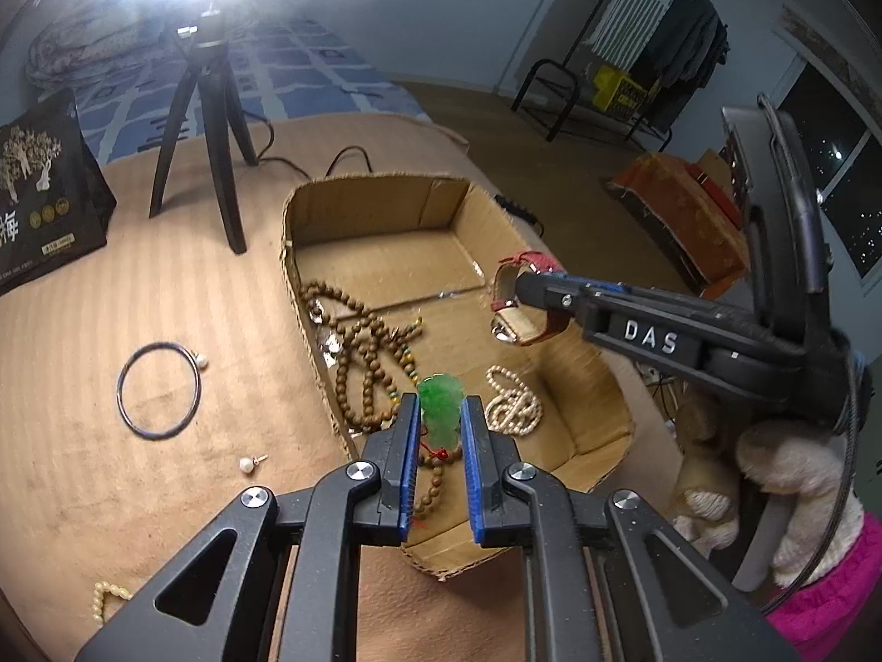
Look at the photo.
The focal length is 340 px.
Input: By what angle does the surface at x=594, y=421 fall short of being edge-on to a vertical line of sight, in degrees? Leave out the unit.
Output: 4
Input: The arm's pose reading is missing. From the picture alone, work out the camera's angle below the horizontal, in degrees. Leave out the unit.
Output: 53
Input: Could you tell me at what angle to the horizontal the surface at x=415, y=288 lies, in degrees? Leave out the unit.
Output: 1
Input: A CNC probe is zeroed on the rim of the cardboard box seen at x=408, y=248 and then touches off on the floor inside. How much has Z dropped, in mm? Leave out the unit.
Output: 56
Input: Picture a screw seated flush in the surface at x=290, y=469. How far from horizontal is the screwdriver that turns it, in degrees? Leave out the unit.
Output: 90
